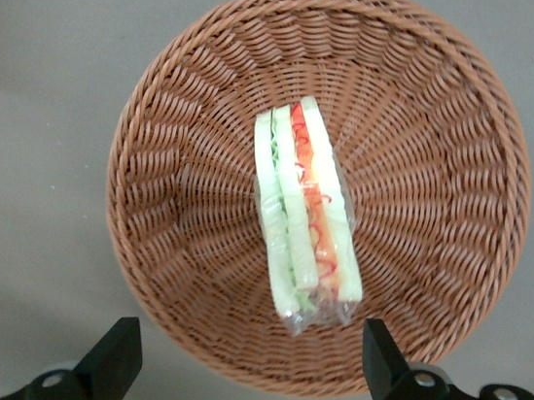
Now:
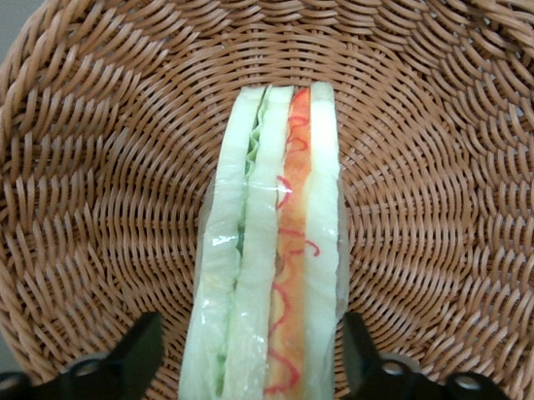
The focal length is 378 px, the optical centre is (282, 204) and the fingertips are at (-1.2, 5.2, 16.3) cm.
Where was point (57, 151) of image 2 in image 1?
[151, 191]
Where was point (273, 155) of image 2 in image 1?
[289, 152]
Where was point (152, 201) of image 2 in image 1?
[217, 208]
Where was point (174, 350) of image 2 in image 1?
[259, 308]
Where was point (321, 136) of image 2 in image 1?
[316, 131]
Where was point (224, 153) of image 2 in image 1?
[258, 159]
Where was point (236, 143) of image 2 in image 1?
[263, 151]
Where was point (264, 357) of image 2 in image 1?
[314, 261]
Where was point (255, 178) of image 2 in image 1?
[281, 168]
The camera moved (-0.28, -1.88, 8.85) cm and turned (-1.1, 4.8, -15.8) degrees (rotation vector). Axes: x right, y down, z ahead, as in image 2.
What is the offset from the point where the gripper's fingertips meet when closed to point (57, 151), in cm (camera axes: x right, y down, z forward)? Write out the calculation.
In image 1: (151, 191)
Lens distortion: small
Without the rotation = (151, 191) rotated by (1.1, -4.8, 15.8) degrees = (124, 142)
Parallax in x = 124 - 57 = 67 px
Pixels from centre = 124 - 282 = -158 px
Depth = (focal length * move right - pixels from centre * move ahead) / parallax = (378 * (-0.28) - (-158) * 8.85) / 67 = (-105.84 - (-1398.3)) / 67 = 1292.46 / 67 = 19.3 cm
Right of the camera = (x - centre x) * depth / focal length = (57 - 282) * 19.3 / 378 = -11.5 cm
Down from the camera = (y - centre y) * depth / focal length = (151 - 204) * 19.3 / 378 = -2.7 cm
Offset = (right, down, depth) - fingertips = (-11.5, -2.7, 19.3) - (-1.2, 5.2, 16.3) = (-10.3, -7.9, 3.0) cm
Would closing now pinch that exact spot? no
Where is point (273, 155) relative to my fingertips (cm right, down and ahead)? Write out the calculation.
In image 1: (289, 152)
Lens distortion: small, but the point shifts too little to triangulate reliably
Depth by eye: about 15.6 cm
Right of the camera = (x - centre x) * depth / focal length = (273 - 282) * 15.6 / 378 = -0.4 cm
Down from the camera = (y - centre y) * depth / focal length = (155 - 204) * 15.6 / 378 = -2.0 cm
Offset = (right, down, depth) - fingertips = (-0.4, -2.0, 15.6) - (-1.2, 5.2, 16.3) = (0.8, -7.2, -0.7) cm
Would closing now pinch that exact spot? no
